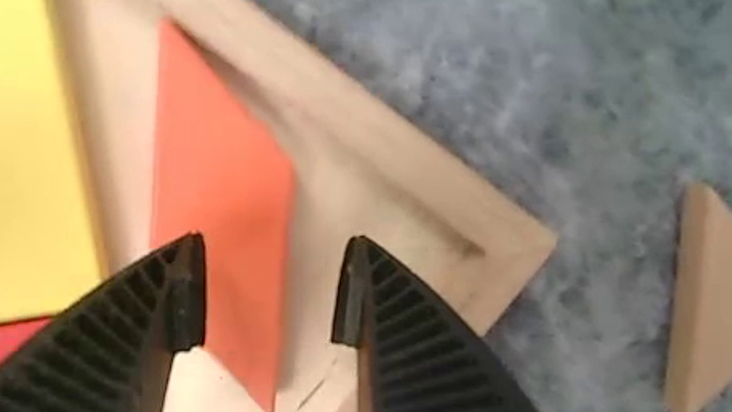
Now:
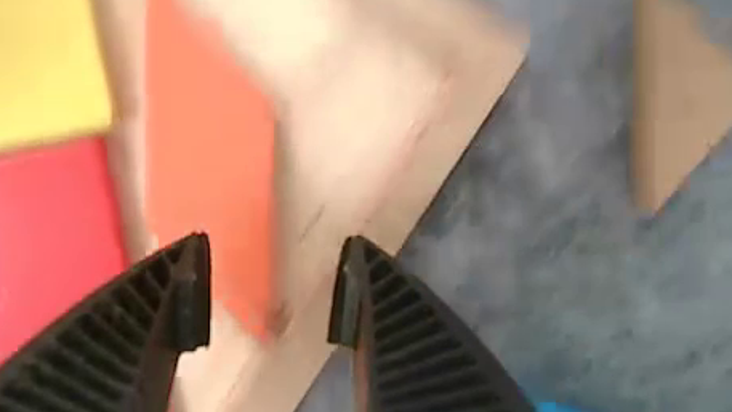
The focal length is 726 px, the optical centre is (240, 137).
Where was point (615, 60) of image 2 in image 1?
[657, 254]
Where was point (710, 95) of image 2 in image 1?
out of view
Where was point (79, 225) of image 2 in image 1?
hidden
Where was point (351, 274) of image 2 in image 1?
on the gripper
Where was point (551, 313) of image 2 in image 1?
out of view
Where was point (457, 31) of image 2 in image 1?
[491, 228]
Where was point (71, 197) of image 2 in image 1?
hidden
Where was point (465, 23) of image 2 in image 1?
[501, 220]
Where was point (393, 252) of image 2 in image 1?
out of view
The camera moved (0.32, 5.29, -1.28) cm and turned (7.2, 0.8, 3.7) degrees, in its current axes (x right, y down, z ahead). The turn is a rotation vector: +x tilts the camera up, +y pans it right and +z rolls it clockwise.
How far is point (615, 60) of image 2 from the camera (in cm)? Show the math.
Match in image 1: (657, 254)
Lens distortion: small
Corrected for the turn = (657, 254) rotated by (-7.2, -0.8, -3.7) degrees = (664, 321)
Parallax in y = 321 - 60 = 261 px
Pixels from centre = 321 - 137 = 184 px
Depth = (focal length × move down - pixels from centre × move ahead) / parallax = (726 × 5.29 - 184 × (-1.28)) / 261 = (3840.54 - (-235.52)) / 261 = 4076.06 / 261 = 15.6 cm
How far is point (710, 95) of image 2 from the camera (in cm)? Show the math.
Match in image 1: out of view, so can't triangulate
Depth by eye ≈ 15.1 cm
